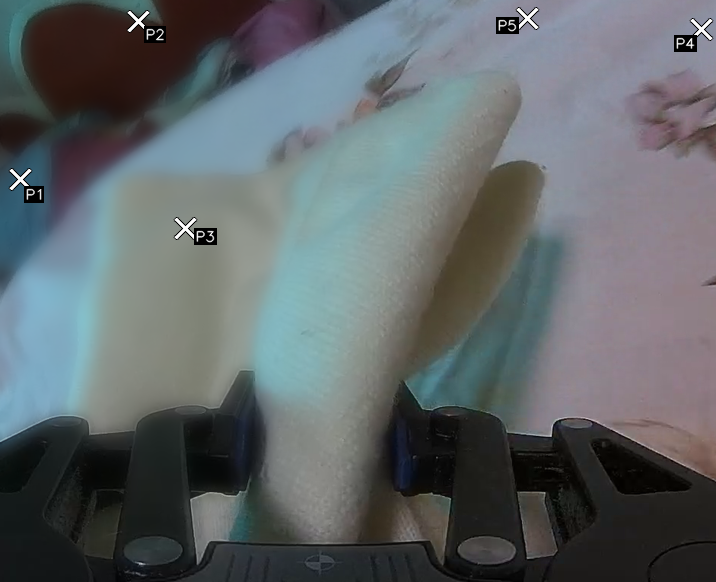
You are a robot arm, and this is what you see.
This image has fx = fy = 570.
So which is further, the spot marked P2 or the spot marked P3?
spot marked P2
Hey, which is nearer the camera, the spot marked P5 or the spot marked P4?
spot marked P4
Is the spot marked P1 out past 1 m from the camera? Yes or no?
Yes
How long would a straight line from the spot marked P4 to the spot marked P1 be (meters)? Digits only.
2.001
